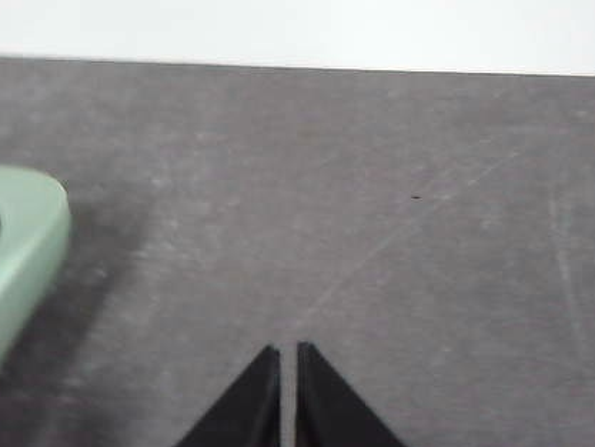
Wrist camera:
How far away from the viewer does the point at (578, 260) sit (millimeters)? 400 millimetres.
what is the distance from camera to the point at (130, 120) minus the distance to the point at (92, 429)
Measure in millimeters. 296 millimetres.
How much extra distance from the camera does the point at (236, 39) have compared with the point at (582, 216) (millimeters)? 250 millimetres.
What's the as-the-crow-flies distance from the point at (92, 429) to the point at (578, 260) (millimeters)? 295 millimetres.
